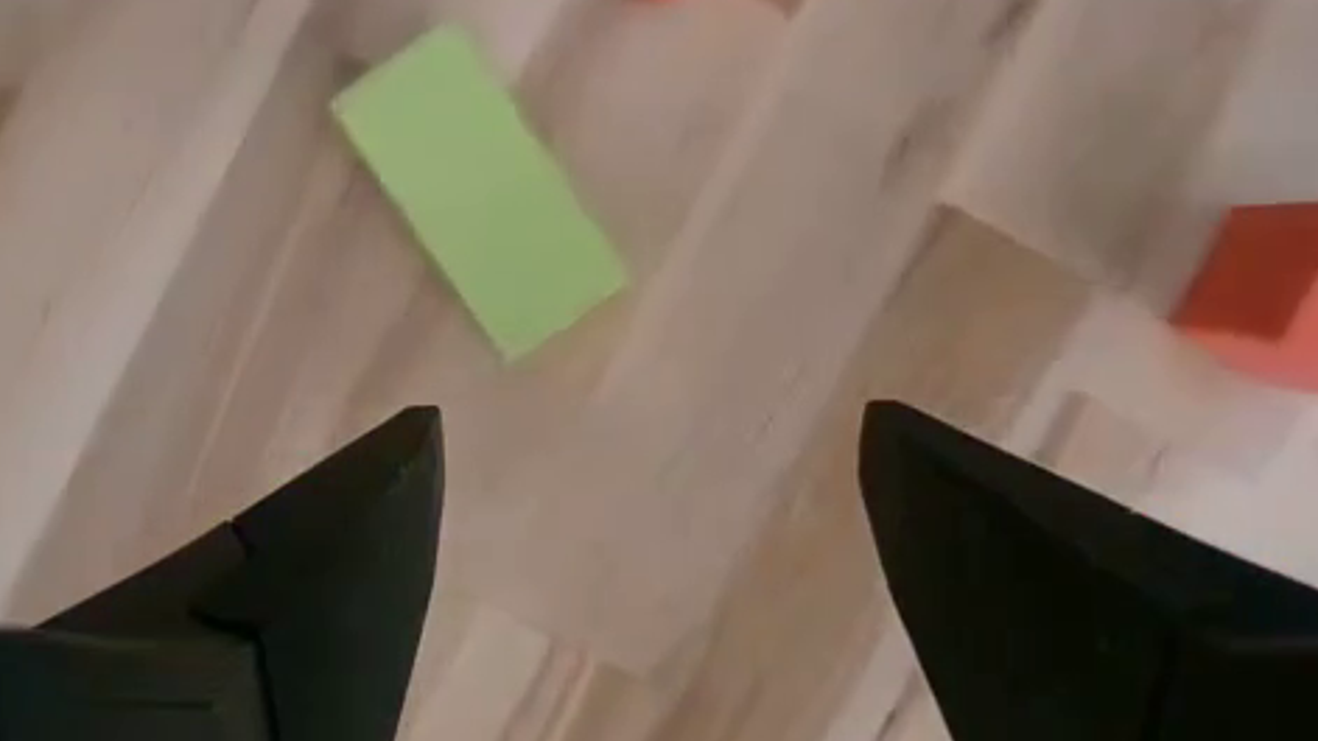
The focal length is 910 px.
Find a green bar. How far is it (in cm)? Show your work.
Location: (482, 191)
Edges: (390, 59), (572, 324)
Size in pixels = sqrt((572 - 390)**2 + (324 - 59)**2) = 321 px
Real size ~ 6.1 cm
Distance from the camera = focal length * real size / size in pixels = 910 * 6.1 / 321 = 17.3 cm
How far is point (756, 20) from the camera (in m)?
0.186
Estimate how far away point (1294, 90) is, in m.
0.189
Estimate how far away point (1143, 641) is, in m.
0.060
